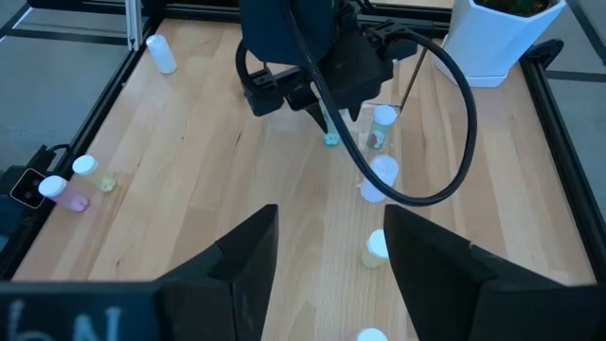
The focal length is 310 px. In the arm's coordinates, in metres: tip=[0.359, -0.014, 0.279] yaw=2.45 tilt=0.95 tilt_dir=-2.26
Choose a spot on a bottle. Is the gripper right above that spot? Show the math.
Bottle: pixel (55, 188)
Going straight down, the gripper lands at: (314, 319)
Error right in the picture ≈ -0.316 m
Error up in the picture ≈ 0.138 m
Picture right, in the arm's axes = (cos(yaw), sin(yaw)) = (cos(2.45), sin(2.45)) = (-0.770, 0.638)
Picture up, in the arm's axes = (-sin(yaw), cos(yaw)) = (-0.638, -0.770)
Move = error right * picture right + error up * picture up = -0.316 * (-0.770, 0.638) + 0.138 * (-0.638, -0.770) = (0.155, -0.308) m
Target = tip + move = (0.359, -0.014) + (0.155, -0.308) = (0.514, -0.322) m
Length of the move = sqrt(0.155^2 + (-0.308)^2) = 0.345 m
Lined up (within 0.02 m)? 0.345 >= 0.02, so no
